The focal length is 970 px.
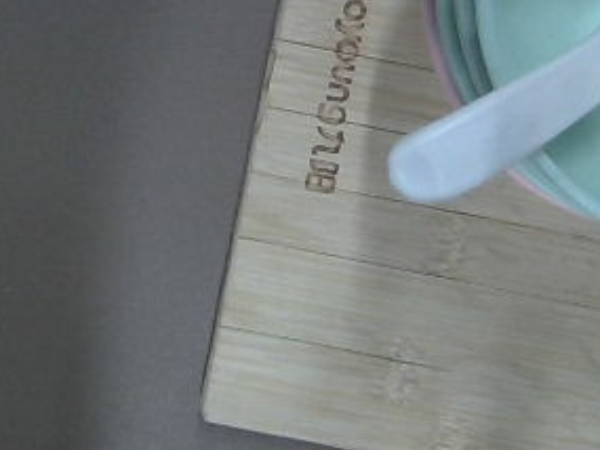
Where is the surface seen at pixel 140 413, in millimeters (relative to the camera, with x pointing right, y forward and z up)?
(-56, 346, -66)

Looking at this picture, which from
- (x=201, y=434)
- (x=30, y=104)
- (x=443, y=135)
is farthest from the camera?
(x=201, y=434)

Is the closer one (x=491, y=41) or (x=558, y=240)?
(x=491, y=41)

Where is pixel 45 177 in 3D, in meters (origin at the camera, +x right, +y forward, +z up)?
(-0.088, 0.331, 0.016)

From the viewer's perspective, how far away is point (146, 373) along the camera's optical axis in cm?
34.4

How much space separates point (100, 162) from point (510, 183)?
14.0 cm

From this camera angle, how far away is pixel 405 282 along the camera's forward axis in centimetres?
33.9

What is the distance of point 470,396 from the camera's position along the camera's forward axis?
347mm

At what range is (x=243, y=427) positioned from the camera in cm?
34.1

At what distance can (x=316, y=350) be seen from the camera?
33.9 centimetres

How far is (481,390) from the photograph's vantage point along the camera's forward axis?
347 mm

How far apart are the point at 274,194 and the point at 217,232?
0.084ft

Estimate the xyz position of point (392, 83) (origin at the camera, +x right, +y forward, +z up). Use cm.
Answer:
(3.1, 32.8, 4.8)

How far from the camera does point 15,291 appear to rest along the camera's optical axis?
13.21 inches

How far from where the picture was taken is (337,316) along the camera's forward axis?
1.110ft

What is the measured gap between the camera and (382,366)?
34.2 cm

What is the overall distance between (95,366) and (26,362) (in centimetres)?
2.4

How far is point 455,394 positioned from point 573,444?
4.4 cm

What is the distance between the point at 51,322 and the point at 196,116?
0.290 ft

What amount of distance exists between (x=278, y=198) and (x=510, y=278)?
8.3cm

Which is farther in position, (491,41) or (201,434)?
(201,434)

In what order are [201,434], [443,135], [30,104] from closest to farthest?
[443,135]
[30,104]
[201,434]
